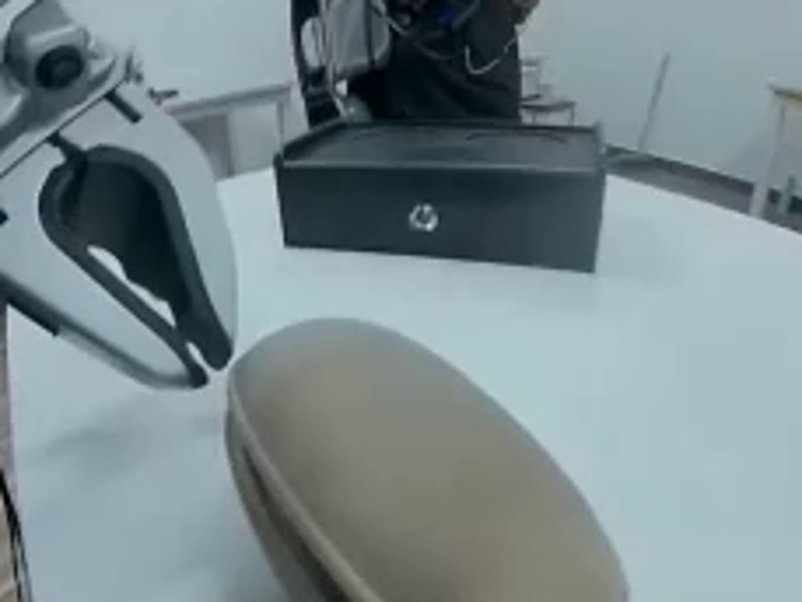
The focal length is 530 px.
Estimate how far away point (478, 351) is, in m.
0.30
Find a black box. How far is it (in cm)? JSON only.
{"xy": [436, 201], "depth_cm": 37.1}
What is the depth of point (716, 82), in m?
2.79
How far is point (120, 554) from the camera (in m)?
0.19
